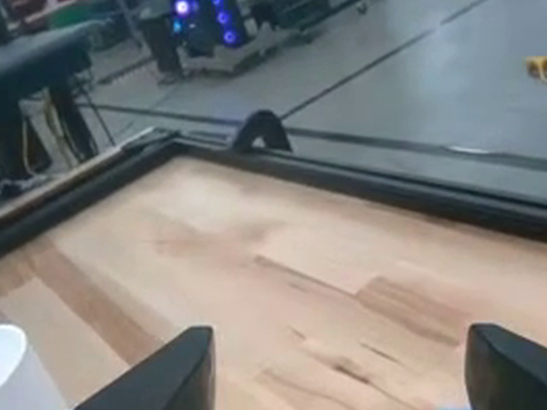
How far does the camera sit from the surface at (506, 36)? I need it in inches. Approximately 143.4 inches
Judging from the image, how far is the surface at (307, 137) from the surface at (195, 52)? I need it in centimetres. Approximately 224.4 centimetres
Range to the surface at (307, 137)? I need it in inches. Approximately 132.7 inches
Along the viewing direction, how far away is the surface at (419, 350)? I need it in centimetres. Approximately 36.6 centimetres
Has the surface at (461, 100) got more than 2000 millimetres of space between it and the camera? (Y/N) Y
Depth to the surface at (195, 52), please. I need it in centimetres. Approximately 529.7 centimetres
